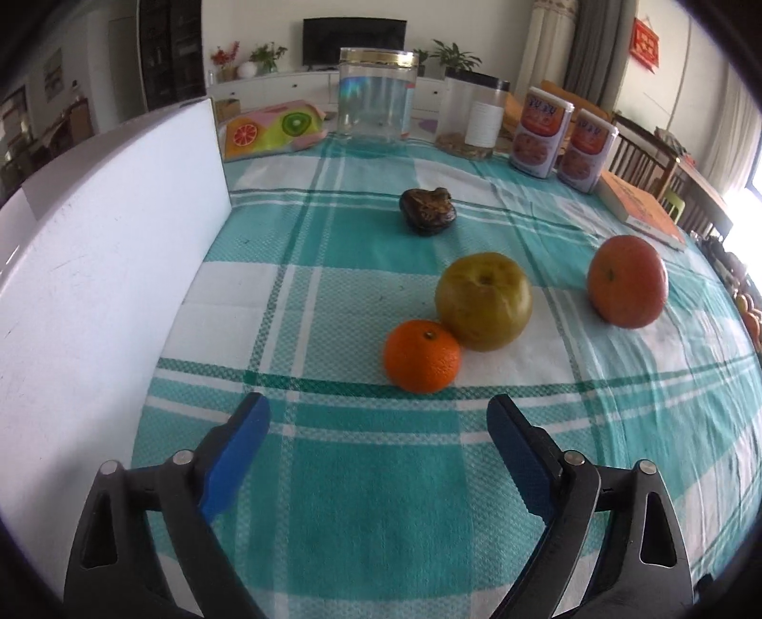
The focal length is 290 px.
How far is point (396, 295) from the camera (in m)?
0.170
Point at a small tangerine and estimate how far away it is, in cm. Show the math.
Location: (423, 356)
Opposite edges: (382, 357), (461, 357)
Span in pixels = 461 − 382 = 79 px
Real span ≈ 3.5 cm
Depth = focal length × real span ÷ span in pixels = 290 × 3.5 ÷ 79 = 12.8 cm
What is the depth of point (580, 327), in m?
0.167
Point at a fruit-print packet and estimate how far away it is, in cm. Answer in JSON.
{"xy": [271, 128], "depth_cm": 26.8}
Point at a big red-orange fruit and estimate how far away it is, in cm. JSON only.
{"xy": [627, 281], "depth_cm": 14.0}
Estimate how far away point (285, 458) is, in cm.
10.9
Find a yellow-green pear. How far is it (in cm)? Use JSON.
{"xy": [484, 301], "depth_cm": 12.1}
